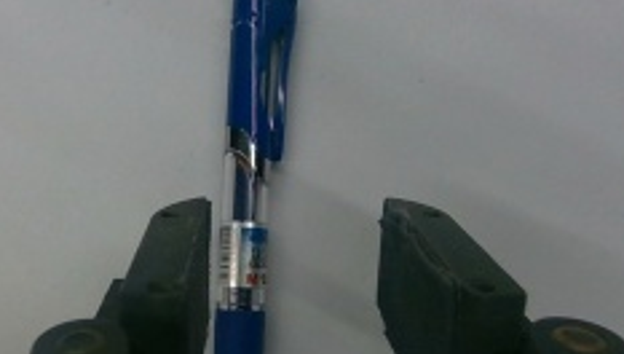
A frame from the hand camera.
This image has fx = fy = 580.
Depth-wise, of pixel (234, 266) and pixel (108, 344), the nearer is pixel (108, 344).
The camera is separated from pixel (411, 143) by 15 cm.
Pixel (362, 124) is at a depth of 15 cm.
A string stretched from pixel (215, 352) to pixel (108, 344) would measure 7 cm.
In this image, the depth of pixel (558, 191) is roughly 14 cm.
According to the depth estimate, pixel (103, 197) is 14 cm from the camera.
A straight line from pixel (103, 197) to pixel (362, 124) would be 7 cm long.
